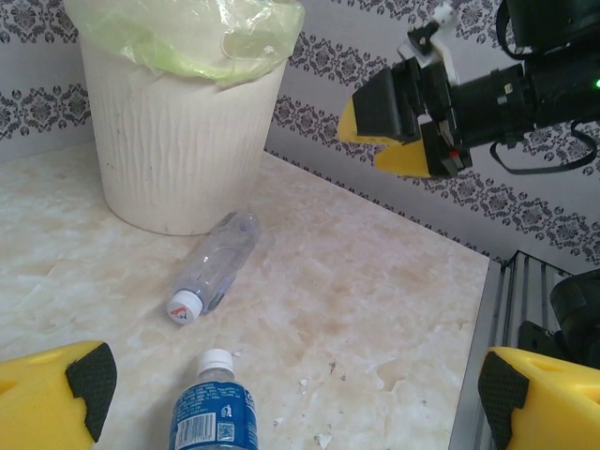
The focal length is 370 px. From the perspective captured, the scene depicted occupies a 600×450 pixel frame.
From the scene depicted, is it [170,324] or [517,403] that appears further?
[170,324]

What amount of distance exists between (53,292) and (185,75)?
26.6 cm

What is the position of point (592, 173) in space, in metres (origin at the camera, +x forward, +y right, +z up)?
(0.581, 0.476, 0.086)

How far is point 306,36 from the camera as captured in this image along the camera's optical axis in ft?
2.413

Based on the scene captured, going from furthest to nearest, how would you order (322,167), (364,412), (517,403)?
(322,167)
(364,412)
(517,403)

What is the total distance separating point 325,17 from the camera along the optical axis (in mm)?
701

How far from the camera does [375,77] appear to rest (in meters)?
0.297

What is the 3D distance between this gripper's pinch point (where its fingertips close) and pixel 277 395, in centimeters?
28.6

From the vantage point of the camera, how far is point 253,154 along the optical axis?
1.649 feet

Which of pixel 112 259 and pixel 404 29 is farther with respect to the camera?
pixel 404 29

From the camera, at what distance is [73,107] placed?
614 millimetres

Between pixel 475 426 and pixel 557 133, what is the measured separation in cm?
47.6

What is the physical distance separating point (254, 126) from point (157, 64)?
0.457ft

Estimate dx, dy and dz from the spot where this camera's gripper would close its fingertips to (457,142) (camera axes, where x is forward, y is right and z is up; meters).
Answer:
(0.215, 0.136, 0.107)

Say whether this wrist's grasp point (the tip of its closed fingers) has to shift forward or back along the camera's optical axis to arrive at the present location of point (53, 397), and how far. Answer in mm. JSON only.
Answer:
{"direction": "back", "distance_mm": 22}

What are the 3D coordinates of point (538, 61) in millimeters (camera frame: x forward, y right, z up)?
(275, 185, 126)

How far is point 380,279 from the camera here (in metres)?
0.528

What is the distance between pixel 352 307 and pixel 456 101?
27.0 centimetres

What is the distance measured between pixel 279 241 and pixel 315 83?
0.391 metres

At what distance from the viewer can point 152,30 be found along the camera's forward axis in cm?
33.8

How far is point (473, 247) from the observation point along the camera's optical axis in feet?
2.375

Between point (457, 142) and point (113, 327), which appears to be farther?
point (113, 327)

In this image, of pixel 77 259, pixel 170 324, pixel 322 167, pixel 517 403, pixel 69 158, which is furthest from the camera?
pixel 322 167

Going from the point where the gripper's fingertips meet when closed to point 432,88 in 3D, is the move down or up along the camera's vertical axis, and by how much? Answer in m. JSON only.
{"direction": "up", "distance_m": 0.147}

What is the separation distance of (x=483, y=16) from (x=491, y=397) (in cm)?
66.4

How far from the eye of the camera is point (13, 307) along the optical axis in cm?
36.4

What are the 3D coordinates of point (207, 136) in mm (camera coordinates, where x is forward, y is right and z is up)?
(424, -99, 105)
